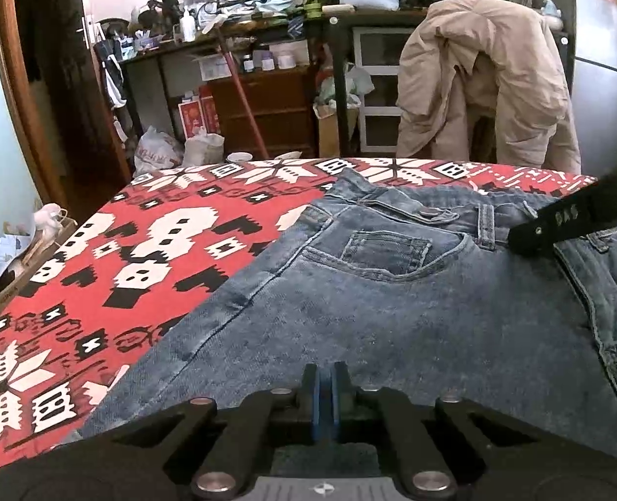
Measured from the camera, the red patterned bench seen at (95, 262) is 0.29 m away.
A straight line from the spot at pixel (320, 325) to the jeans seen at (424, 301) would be 0.06 m long.
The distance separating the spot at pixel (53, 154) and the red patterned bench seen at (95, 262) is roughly 2.62 m.
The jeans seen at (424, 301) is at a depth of 0.19 m.
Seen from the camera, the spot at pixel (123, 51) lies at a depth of 1.60 m.
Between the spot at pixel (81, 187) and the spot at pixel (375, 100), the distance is 1.84 m.
